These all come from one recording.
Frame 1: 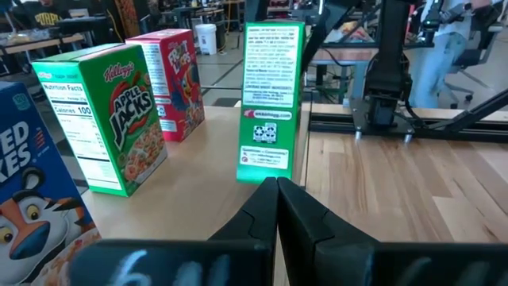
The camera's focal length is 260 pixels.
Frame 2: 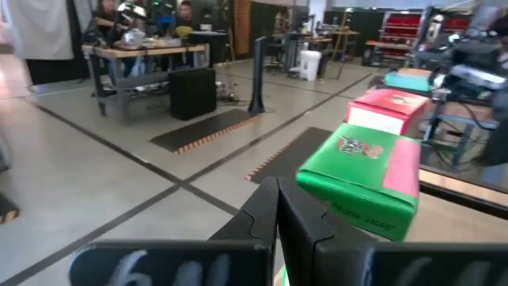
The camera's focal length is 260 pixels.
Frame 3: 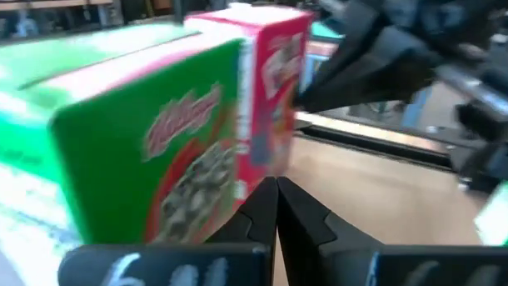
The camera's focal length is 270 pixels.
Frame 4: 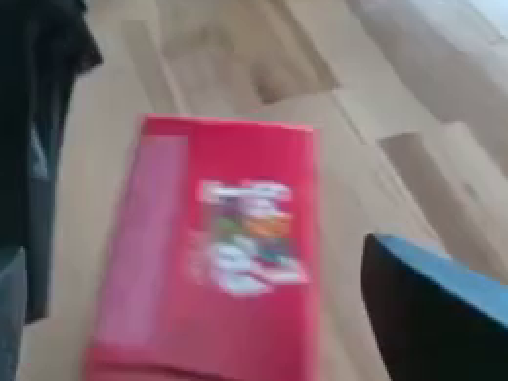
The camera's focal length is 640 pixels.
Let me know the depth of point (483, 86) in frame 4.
Somewhere near 0.351 m.

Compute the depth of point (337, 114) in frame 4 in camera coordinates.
Somewhere near 0.335 m.

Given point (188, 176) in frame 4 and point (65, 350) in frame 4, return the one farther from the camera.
Point (65, 350) in frame 4 is further.

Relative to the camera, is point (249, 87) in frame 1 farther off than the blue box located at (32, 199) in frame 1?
Yes.

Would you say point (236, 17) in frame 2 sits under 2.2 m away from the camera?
No.

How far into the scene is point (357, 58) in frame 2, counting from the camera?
6.256 m, roughly.

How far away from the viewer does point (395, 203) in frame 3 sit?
Approximately 0.197 m.

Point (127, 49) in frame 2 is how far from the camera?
I'd say 2.732 m.

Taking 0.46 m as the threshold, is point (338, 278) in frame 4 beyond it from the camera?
No.

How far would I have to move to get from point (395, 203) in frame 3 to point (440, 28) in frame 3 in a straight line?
The distance is about 0.120 m.

